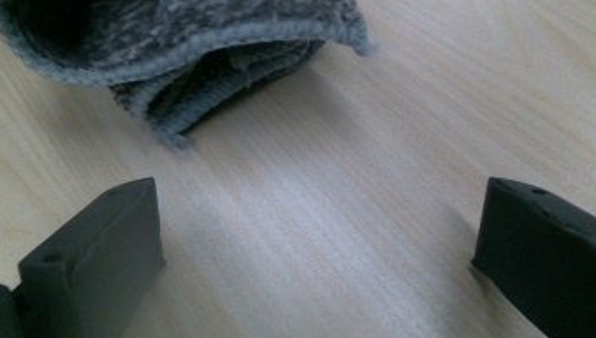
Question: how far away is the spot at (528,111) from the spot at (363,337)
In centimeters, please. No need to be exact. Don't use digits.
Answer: nine centimetres

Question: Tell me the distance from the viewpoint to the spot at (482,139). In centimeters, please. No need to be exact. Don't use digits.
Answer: twelve centimetres

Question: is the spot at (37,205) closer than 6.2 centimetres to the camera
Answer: nope

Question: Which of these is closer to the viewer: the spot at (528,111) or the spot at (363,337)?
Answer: the spot at (363,337)

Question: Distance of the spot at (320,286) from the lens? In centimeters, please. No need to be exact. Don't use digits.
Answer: ten centimetres

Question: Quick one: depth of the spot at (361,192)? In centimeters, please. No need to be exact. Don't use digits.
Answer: eleven centimetres

